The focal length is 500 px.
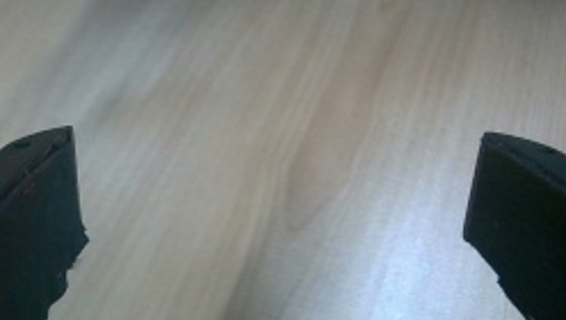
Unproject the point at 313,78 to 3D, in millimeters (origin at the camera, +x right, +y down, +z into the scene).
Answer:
(13, -36, 224)

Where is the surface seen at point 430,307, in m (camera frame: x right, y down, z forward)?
(0.052, 0.052, 0.185)

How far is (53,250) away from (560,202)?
0.083 meters

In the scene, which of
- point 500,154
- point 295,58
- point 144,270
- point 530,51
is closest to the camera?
point 500,154

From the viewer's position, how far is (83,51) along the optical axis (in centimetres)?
20.9

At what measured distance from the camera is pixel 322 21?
24.2 cm

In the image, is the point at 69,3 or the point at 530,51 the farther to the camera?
the point at 530,51

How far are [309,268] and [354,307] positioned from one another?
0.020 m

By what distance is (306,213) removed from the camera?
193 mm

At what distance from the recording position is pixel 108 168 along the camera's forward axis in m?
0.186

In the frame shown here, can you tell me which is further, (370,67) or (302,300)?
(370,67)

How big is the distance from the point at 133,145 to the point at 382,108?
109 mm

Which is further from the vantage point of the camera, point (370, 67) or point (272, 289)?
point (370, 67)

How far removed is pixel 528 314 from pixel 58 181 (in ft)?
0.275

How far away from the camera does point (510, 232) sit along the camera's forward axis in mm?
92

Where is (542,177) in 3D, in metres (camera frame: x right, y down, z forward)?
(0.042, 0.003, 0.085)

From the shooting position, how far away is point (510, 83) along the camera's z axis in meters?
0.244

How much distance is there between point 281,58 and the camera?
0.227 meters

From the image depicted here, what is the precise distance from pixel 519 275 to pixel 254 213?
0.365 ft

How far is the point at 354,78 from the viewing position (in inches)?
9.00

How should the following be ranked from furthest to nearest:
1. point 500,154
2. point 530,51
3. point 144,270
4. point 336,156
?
point 530,51, point 336,156, point 144,270, point 500,154

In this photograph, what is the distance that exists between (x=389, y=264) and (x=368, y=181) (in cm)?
3.4

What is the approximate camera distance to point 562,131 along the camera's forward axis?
0.773 feet
